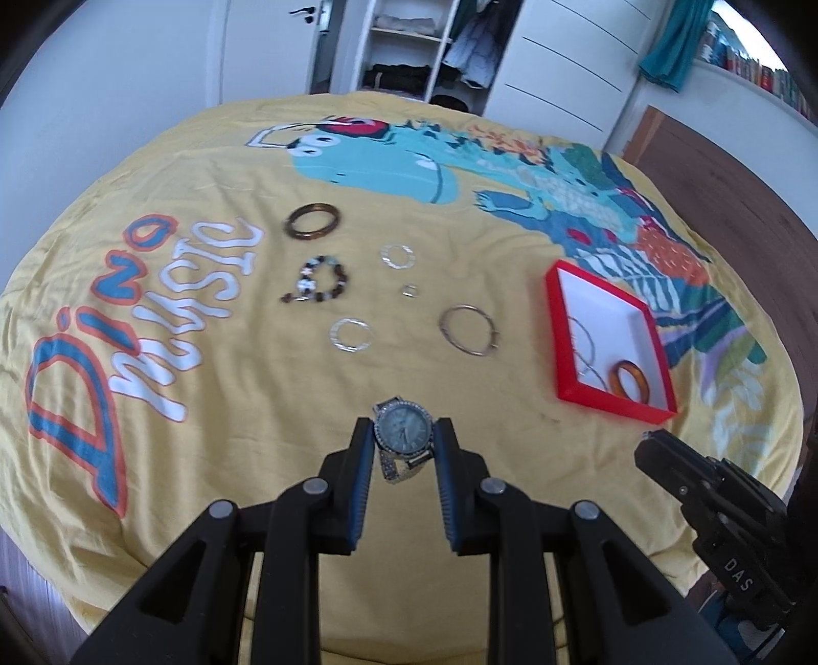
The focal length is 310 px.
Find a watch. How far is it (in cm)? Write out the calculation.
Pixel: (402, 423)
Endpoints: (396, 396), (413, 475)
Size in pixels = sqrt((413 - 396)**2 + (475 - 396)**2) = 81 px
Physical size ~ 3.2 cm
Distance from the camera = focal length * physical size / size in pixels = 310 * 3.2 / 81 = 12.2 cm
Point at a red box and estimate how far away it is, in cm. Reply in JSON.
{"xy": [617, 324], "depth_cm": 41.7}
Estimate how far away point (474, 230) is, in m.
0.458
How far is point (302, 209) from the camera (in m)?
0.405
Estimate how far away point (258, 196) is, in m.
0.404
